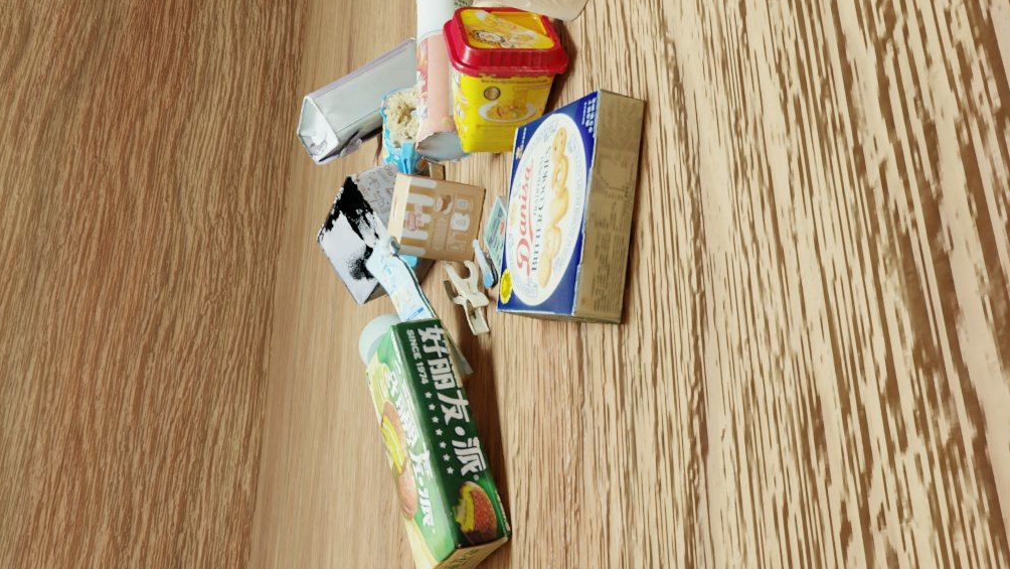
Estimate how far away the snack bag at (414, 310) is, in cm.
106.1
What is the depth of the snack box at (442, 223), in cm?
111.6
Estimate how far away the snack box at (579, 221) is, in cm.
79.8
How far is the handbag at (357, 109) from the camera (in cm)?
138.9
